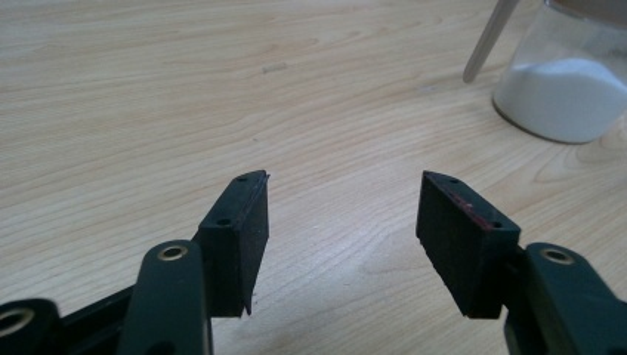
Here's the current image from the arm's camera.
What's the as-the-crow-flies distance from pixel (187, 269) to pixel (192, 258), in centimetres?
0.4 cm.
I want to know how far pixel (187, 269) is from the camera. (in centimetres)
6.2 cm.
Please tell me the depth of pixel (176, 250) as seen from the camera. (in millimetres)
69 mm.
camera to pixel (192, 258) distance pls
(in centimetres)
6.5 cm.
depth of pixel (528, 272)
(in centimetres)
6.4 cm.
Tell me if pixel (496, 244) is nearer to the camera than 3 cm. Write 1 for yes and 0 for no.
0
